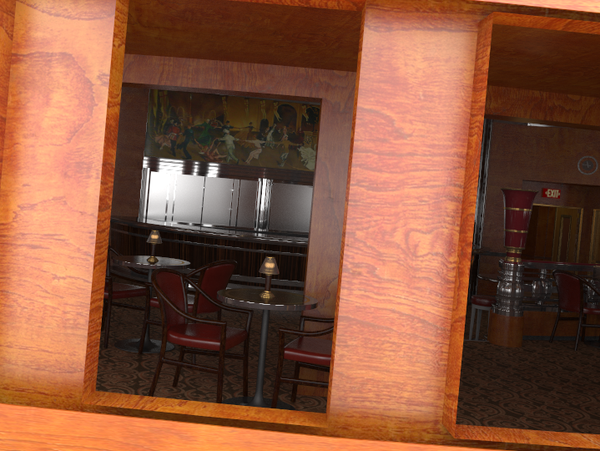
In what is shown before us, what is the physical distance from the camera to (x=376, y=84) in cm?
262

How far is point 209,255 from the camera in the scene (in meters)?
12.0

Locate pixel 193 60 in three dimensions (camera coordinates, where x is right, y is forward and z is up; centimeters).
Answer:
(-74, 507, 114)

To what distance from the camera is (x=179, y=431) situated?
2457mm

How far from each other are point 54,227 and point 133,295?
3645mm

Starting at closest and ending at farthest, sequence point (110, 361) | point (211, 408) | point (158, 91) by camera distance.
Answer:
point (211, 408) < point (110, 361) < point (158, 91)

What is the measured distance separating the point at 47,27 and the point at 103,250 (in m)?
0.83

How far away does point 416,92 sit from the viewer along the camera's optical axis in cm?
263

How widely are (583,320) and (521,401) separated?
128 inches

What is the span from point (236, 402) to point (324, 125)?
194cm

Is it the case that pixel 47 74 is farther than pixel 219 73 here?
No

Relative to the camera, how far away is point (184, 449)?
8.07 ft

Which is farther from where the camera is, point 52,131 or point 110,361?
point 110,361

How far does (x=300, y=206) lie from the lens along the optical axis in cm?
1493

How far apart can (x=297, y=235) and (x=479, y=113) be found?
12.0 meters

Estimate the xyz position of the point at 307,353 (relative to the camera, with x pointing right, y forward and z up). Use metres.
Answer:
(0.04, 4.43, -0.76)

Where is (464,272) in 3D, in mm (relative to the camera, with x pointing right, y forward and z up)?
(564, 2565, -161)

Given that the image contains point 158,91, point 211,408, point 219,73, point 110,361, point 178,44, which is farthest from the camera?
point 158,91

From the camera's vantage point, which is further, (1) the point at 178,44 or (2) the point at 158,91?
(2) the point at 158,91

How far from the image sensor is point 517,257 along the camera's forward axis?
25.5 feet

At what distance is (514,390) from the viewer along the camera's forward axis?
5.88 metres

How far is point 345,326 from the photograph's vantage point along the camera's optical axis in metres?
2.66

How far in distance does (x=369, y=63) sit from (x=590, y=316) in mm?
6913
